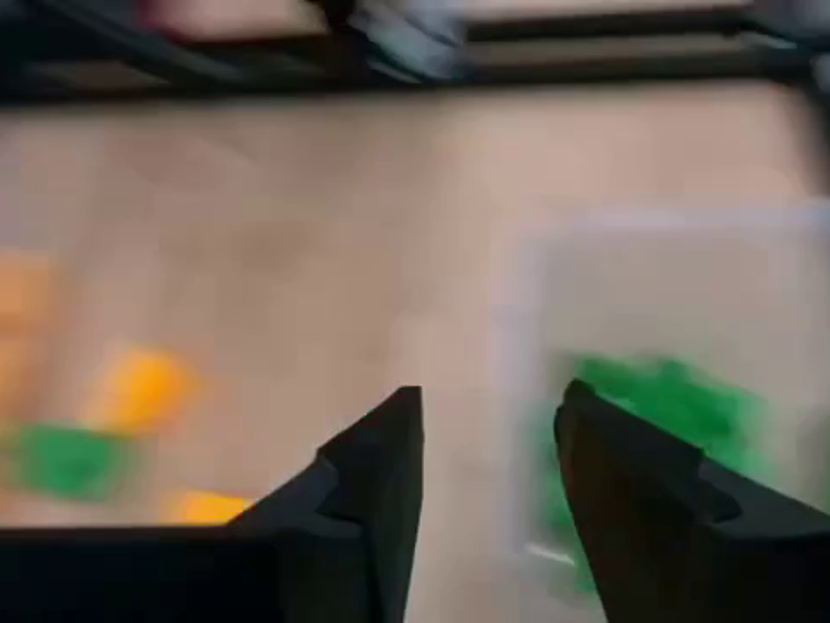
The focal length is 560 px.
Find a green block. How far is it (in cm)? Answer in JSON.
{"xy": [68, 457], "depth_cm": 34.2}
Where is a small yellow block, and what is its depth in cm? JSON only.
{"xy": [149, 379], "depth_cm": 36.6}
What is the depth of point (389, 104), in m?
0.476
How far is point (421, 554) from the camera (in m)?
0.319
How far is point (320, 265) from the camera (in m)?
0.410
